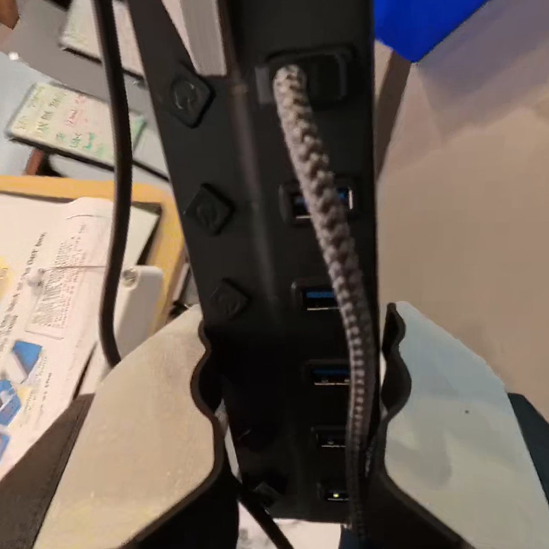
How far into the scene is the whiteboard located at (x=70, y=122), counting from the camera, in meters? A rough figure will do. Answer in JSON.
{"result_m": 1.39}
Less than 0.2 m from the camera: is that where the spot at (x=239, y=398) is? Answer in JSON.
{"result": true}
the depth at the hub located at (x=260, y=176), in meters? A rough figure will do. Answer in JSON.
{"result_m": 0.09}
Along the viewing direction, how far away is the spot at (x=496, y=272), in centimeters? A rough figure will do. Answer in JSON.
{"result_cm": 24}
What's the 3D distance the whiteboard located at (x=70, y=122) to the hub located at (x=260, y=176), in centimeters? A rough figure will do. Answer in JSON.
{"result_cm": 148}
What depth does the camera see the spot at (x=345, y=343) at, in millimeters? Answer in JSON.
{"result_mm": 100}
